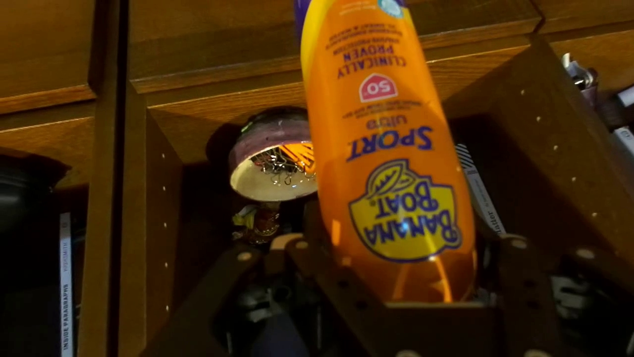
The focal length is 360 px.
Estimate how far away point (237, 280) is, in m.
0.10
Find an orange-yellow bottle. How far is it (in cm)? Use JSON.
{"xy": [393, 191], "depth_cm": 12.8}
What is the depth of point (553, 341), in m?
0.07
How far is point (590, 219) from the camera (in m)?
0.30
